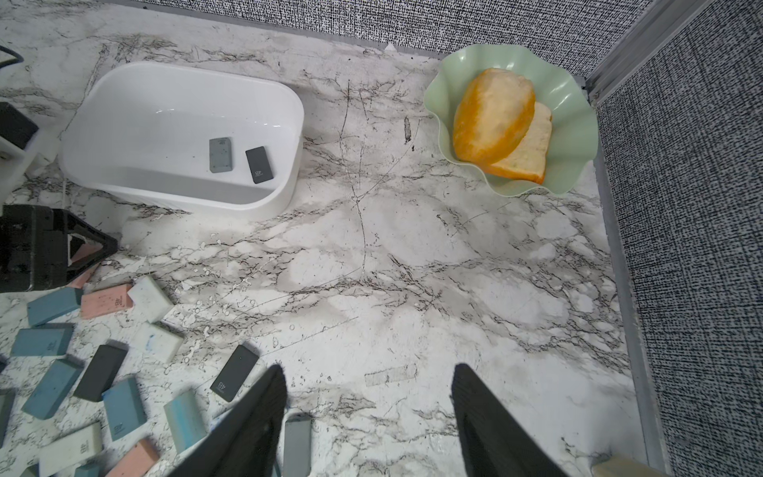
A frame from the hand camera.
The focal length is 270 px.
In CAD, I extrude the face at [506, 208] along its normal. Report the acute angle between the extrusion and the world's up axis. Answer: ~0 degrees.
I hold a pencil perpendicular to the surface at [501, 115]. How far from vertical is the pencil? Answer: ~22 degrees.
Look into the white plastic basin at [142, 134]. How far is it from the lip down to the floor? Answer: ~64 mm.
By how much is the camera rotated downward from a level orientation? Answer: ~70 degrees.
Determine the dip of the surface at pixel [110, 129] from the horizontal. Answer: ~90 degrees.
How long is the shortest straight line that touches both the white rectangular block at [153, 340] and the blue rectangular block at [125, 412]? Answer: ~23 mm.
